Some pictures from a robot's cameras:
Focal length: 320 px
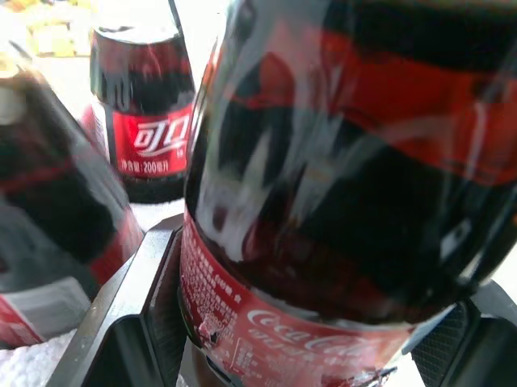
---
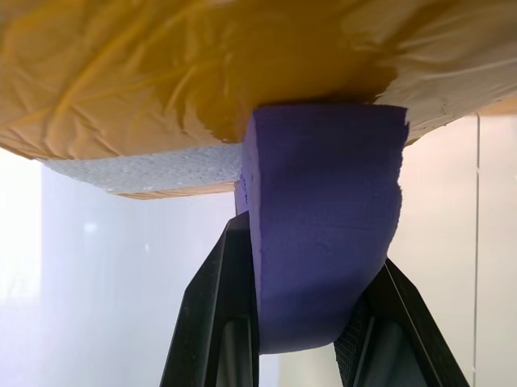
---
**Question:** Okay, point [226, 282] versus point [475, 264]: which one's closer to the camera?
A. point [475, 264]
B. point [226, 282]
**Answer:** B.

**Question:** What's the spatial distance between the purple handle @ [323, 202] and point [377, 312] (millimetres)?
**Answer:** 26 millimetres

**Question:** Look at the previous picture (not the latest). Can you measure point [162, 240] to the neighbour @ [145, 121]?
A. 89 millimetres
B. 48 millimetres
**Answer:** A.

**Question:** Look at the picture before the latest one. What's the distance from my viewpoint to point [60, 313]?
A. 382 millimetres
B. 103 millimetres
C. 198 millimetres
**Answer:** B.

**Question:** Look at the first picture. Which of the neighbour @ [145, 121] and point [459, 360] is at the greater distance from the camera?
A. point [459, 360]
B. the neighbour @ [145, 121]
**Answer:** B.

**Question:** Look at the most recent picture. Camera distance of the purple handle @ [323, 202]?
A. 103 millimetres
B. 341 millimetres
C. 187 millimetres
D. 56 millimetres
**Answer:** D.

